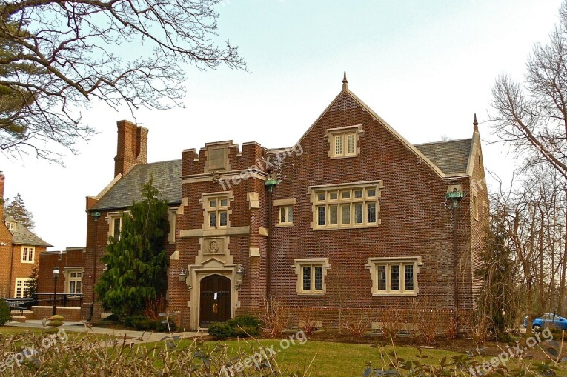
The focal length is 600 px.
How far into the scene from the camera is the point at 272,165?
25937mm

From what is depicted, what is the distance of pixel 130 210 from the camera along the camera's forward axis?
28.5 m

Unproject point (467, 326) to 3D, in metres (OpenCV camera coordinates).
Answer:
(6.34, 4.76, 20.63)

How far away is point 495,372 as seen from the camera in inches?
195

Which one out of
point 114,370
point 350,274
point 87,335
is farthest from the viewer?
point 350,274

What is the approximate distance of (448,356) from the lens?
1535 centimetres

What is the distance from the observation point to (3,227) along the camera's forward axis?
157 feet

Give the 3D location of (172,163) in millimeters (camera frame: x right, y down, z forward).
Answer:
(-6199, -1405, 33243)

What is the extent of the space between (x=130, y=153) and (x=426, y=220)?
19.6 metres

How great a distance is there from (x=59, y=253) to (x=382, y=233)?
22.3 m

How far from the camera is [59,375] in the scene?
5.40 metres

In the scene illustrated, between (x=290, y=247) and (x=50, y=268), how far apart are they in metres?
19.2

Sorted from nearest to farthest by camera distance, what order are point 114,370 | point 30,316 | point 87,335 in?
1. point 114,370
2. point 87,335
3. point 30,316

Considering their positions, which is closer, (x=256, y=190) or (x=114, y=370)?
(x=114, y=370)

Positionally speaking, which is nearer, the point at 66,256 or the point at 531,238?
the point at 531,238

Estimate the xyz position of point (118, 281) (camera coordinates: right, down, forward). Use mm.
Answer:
(-7489, 4197, 26986)

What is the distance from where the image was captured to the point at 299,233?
24.7 m

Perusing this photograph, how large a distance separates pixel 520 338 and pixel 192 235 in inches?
541

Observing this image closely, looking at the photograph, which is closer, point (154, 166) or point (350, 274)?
point (350, 274)

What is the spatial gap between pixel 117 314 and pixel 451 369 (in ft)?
80.2

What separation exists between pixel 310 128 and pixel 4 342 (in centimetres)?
1959

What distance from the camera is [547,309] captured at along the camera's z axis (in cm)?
2248

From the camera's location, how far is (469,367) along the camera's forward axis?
5.10m
